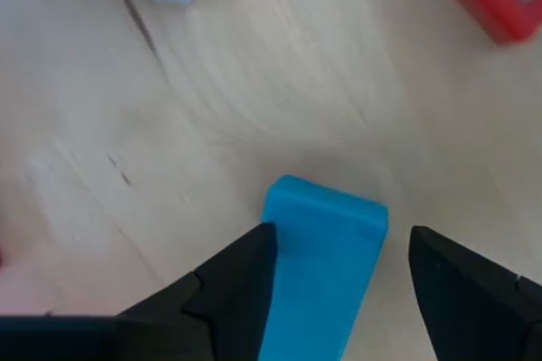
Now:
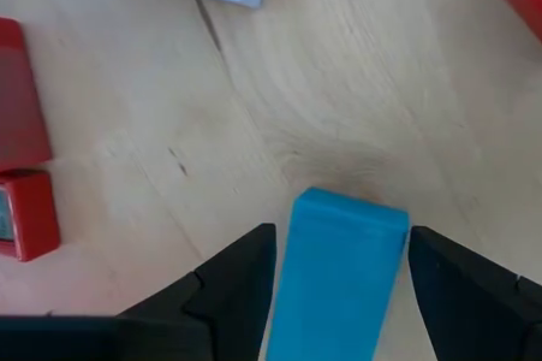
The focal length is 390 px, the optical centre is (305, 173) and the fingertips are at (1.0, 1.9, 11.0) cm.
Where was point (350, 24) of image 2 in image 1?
[289, 19]
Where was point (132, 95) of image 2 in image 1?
[64, 103]
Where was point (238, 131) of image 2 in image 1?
[180, 135]
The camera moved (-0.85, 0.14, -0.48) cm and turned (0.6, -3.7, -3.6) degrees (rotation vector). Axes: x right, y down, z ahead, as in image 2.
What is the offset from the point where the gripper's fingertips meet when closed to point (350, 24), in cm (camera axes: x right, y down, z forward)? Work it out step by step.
In image 1: (289, 19)
Lens distortion: small
Corrected for the turn = (289, 19) rotated by (-0.6, 3.7, 3.6) degrees = (324, 24)
Parallax in x = 324 - 350 = -26 px
Pixels from centre = 324 - 305 = 19 px
Depth = (focal length * move right - pixels from centre * move ahead) / parallax = (390 * (-0.85) - 19 * (-0.48)) / (-26) = (-331.5 - (-9.12)) / (-26) = -322.38 / (-26) = 12.4 cm
Right of the camera = (x - centre x) * depth / focal length = (350 - 305) * 12.4 / 390 = 1.4 cm
Down from the camera = (y - centre y) * depth / focal length = (24 - 173) * 12.4 / 390 = -4.7 cm
From the fingertips = (right, down, depth) - fingertips = (1.4, -4.7, 12.4) - (1.0, 1.9, 11.0) = (0.4, -6.6, 1.4) cm
Between the fingers? no
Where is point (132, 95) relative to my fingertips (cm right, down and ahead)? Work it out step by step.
In image 1: (64, 103)
Lens distortion: small
Corrected for the turn = (64, 103) rotated by (-0.6, 3.7, 3.6) degrees = (102, 96)
Parallax in x = 102 - 132 = -30 px
Pixels from centre = 102 - 305 = -203 px
Depth = (focal length * move right - pixels from centre * move ahead) / parallax = (390 * (-0.85) - (-203) * (-0.48)) / (-30) = (-331.5 - 97.44) / (-30) = -428.94 / (-30) = 14.3 cm
Right of the camera = (x - centre x) * depth / focal length = (132 - 305) * 14.3 / 390 = -6.3 cm
Down from the camera = (y - centre y) * depth / focal length = (95 - 173) * 14.3 / 390 = -2.9 cm
From the fingertips = (right, down, depth) - fingertips = (-6.3, -2.9, 14.3) - (1.0, 1.9, 11.0) = (-7.3, -4.8, 3.3) cm
Between the fingers? no
